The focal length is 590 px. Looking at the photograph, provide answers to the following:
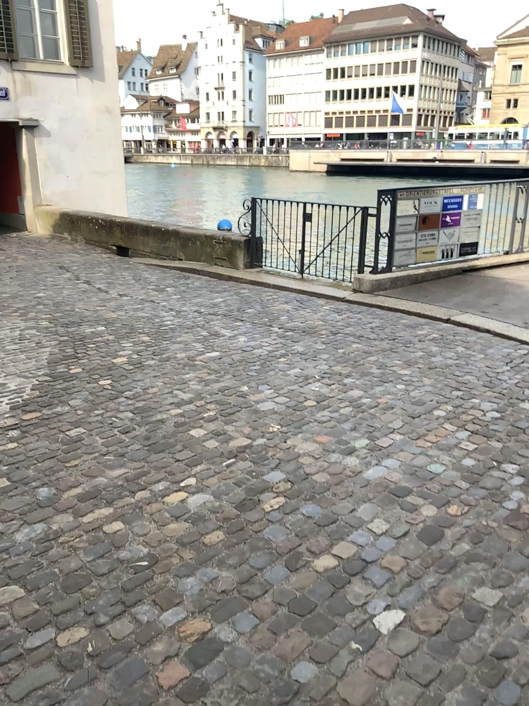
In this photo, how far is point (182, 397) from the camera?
3.79m

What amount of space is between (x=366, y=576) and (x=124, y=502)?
3.64 feet

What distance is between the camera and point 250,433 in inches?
130

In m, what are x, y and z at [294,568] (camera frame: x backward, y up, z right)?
(-2.19, -0.83, 0.12)

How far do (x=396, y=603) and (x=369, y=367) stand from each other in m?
2.49

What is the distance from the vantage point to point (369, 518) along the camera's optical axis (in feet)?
8.21

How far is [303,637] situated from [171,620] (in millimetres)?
435

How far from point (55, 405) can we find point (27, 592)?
5.67 ft

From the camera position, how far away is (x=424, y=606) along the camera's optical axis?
2000 mm

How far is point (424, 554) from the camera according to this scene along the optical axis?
7.45 feet

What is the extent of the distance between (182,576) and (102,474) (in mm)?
887

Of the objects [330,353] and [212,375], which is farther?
[330,353]

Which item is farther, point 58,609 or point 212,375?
point 212,375

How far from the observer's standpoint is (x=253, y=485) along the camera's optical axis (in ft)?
9.05

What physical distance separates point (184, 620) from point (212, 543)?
16.6 inches

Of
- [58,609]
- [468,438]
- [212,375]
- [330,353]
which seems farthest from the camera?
[330,353]

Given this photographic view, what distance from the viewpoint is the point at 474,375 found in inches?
166

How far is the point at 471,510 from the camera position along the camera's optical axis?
2.56 metres

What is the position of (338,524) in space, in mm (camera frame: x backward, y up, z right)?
(-2463, -748, 316)

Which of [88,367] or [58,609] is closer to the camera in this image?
[58,609]

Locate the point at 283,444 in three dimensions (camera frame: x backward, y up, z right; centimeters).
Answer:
(-317, -53, 11)

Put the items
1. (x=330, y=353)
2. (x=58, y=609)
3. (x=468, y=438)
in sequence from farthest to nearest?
(x=330, y=353) → (x=468, y=438) → (x=58, y=609)

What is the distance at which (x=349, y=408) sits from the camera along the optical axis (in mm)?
3637
